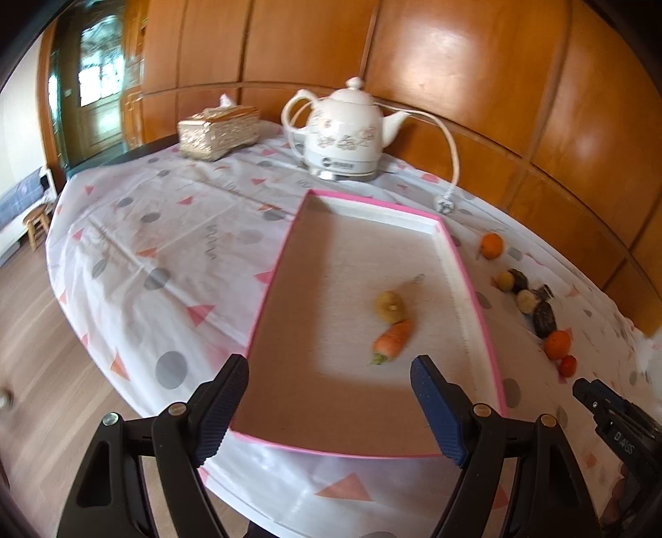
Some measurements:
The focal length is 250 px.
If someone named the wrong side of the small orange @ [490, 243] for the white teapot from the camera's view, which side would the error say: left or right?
right

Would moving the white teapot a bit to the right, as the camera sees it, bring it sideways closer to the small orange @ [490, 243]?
yes

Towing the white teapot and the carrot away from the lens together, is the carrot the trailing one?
yes

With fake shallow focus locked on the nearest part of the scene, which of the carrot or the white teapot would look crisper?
the carrot

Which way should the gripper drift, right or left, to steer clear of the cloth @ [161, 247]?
right

